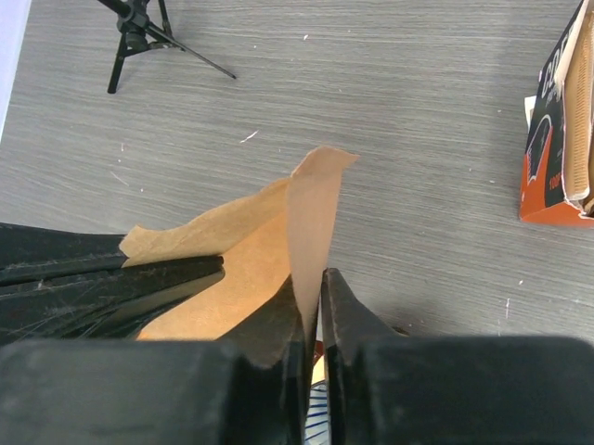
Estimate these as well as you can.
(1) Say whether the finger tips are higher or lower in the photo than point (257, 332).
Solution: higher
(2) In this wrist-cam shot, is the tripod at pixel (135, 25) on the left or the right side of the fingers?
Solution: left
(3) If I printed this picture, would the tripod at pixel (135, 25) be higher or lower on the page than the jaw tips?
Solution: higher
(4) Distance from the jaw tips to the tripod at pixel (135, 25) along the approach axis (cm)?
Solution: about 36.0 centimeters
